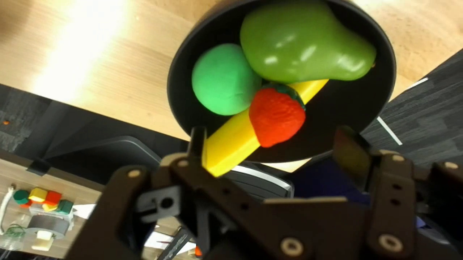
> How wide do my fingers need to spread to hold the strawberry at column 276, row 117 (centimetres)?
Around 3.9 centimetres across.
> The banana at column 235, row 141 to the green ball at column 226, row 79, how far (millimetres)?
About 56 millimetres apart.
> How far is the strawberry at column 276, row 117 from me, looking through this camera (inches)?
It's about 7.5 inches away.
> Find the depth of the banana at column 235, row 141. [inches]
The depth is 9.2 inches.
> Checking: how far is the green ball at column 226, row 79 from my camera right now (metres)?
It's about 0.207 metres away.
